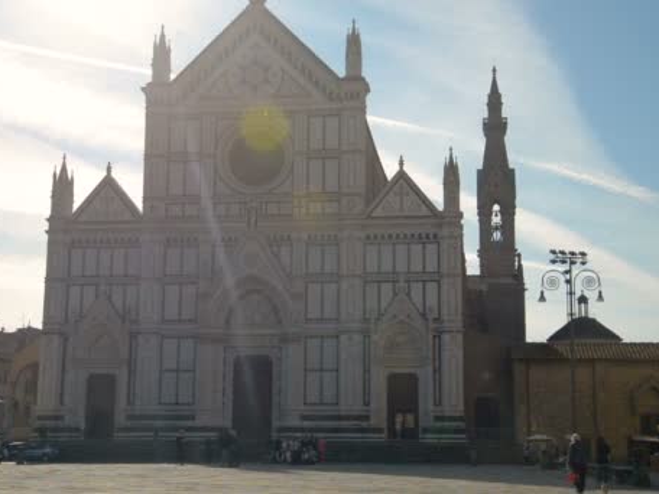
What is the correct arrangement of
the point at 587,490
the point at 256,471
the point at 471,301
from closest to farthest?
the point at 587,490 < the point at 256,471 < the point at 471,301

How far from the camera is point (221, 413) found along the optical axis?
1884 inches

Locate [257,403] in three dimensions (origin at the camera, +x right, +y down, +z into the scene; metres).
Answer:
(-3.41, 7.48, 48.34)

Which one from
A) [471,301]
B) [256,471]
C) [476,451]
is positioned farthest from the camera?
[471,301]

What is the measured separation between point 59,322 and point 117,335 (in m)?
3.04

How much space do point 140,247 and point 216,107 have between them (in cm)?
792

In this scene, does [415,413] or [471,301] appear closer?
[415,413]

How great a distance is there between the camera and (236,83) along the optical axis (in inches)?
1998

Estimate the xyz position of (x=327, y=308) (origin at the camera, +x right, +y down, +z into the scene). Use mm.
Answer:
(-102, 2906, 47940)

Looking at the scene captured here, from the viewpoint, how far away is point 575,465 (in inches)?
1017

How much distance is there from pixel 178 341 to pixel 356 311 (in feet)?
28.5

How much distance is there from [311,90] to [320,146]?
289cm

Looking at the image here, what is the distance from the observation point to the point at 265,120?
50.2 m

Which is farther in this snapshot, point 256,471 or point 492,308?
point 492,308

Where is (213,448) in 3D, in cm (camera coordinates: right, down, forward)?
(-522, 904, 4548)

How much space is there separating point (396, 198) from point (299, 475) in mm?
18886

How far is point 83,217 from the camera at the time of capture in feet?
165

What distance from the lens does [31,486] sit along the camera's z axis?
1032 inches

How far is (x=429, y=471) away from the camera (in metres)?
37.3

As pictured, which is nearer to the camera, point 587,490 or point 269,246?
point 587,490

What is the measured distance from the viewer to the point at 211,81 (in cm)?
5096

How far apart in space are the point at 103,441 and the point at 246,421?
6.66m

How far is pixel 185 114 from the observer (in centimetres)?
5081
